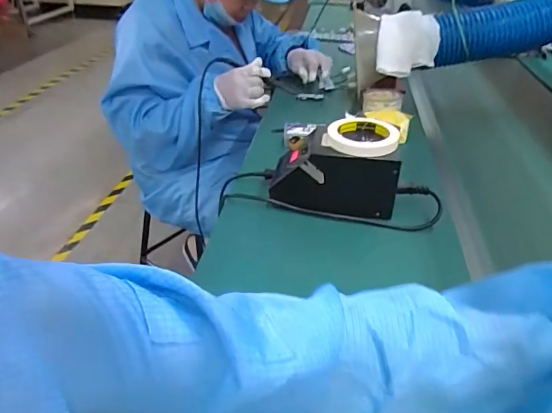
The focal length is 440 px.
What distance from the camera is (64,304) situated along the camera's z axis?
0.235 metres

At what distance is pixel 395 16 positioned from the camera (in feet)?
3.207

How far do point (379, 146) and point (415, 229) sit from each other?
5.38 inches

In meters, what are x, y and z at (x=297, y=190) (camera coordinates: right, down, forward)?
(0.033, -0.024, 0.659)

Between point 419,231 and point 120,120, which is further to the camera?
point 120,120

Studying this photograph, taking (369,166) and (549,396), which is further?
(369,166)

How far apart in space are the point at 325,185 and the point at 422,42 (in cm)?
51.5

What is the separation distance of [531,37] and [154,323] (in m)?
1.052

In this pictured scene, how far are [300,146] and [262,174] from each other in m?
0.086

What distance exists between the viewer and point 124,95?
101.1 centimetres

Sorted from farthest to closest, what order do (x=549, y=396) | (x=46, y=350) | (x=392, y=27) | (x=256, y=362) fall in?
(x=392, y=27)
(x=549, y=396)
(x=256, y=362)
(x=46, y=350)

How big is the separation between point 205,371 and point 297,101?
879mm

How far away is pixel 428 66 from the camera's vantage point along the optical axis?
3.221 ft

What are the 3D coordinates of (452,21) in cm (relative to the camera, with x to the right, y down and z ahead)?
(38.4, -40.2, 95.0)

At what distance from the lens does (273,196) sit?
0.674m

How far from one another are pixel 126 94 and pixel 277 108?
1.160 ft

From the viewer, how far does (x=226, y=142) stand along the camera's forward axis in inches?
45.93

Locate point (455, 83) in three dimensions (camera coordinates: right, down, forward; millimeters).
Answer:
(413, -282, 1003)

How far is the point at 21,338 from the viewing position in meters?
0.215

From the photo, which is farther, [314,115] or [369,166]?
[314,115]

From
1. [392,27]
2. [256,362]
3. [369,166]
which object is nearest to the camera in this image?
[256,362]

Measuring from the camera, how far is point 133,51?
3.430 feet

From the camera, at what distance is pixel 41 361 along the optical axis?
0.221 meters
